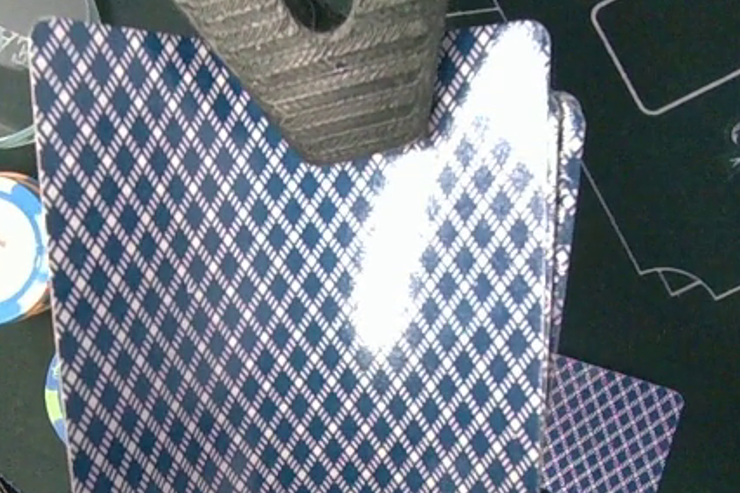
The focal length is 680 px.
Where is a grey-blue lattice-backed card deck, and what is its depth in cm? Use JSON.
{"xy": [303, 349], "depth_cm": 7.1}
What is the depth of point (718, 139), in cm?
17.5
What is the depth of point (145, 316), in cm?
7.0
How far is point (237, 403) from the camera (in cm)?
7.2
